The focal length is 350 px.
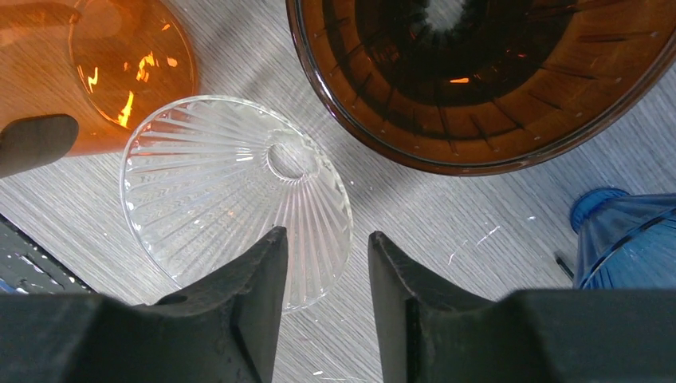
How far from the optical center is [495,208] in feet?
0.642

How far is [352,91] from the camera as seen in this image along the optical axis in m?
0.112

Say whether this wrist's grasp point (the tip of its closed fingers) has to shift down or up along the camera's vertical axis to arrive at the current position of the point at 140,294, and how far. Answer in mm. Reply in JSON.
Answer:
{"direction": "down", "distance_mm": 61}

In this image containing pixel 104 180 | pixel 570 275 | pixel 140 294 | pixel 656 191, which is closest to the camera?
pixel 656 191

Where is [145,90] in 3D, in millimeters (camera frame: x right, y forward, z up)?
(-95, 172, 53)

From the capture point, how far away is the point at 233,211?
0.186 m

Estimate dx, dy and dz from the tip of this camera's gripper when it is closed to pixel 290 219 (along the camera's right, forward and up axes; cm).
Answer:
(-2.1, 4.2, 0.5)

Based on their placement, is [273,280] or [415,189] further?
[415,189]

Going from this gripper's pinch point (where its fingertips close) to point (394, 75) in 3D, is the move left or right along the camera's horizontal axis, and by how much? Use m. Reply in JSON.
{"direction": "right", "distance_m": 0.027}

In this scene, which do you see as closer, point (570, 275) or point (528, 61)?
point (528, 61)

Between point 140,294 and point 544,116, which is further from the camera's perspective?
point 140,294

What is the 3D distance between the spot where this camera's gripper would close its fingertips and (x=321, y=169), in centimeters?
5.7

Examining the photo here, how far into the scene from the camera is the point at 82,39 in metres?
0.139

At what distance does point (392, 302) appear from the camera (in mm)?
85

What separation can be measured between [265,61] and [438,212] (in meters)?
0.129

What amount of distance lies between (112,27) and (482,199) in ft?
0.671

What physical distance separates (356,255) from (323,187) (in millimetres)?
57

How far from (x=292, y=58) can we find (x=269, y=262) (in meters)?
0.120

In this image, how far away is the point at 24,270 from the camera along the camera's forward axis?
284mm

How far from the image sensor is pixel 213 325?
55mm

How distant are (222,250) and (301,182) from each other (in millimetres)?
59

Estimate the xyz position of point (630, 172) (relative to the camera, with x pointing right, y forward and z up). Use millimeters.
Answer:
(153, 176, 12)

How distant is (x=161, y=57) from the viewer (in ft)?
0.588

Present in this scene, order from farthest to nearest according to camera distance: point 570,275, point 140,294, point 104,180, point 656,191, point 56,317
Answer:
point 140,294 → point 104,180 → point 570,275 → point 656,191 → point 56,317

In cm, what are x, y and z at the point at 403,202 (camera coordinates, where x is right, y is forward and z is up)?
(4.1, 20.4, -0.4)

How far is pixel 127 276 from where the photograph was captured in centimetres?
26.8

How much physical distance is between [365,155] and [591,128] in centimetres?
11.5
